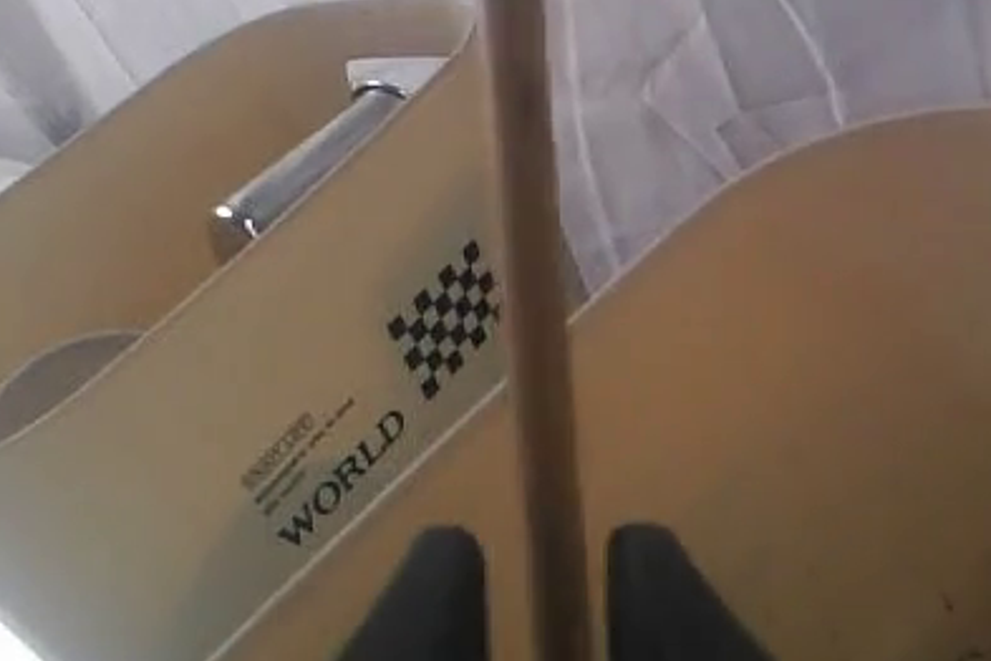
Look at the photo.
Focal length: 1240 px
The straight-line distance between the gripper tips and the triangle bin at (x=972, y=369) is 24 centimeters.
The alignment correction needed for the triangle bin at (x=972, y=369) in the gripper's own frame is 12 centimeters right and 6 centimeters down.
